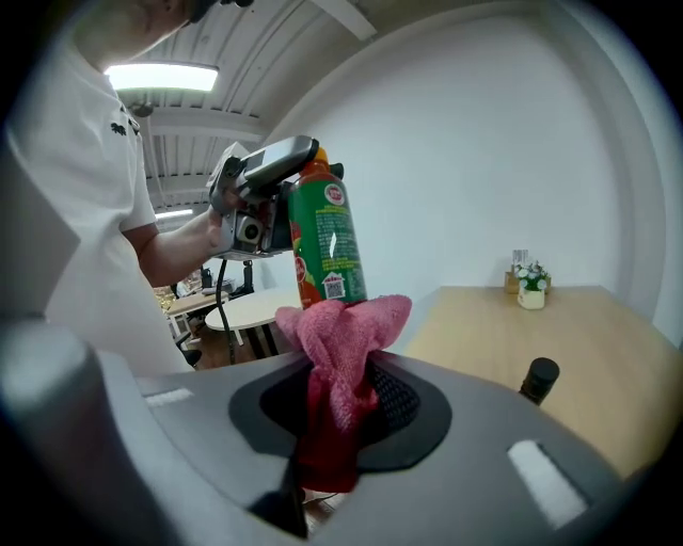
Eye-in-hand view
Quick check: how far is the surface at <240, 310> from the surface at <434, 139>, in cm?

170.3

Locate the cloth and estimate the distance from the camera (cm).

<342, 340>, 8.6 cm

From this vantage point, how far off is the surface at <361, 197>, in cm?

109.6

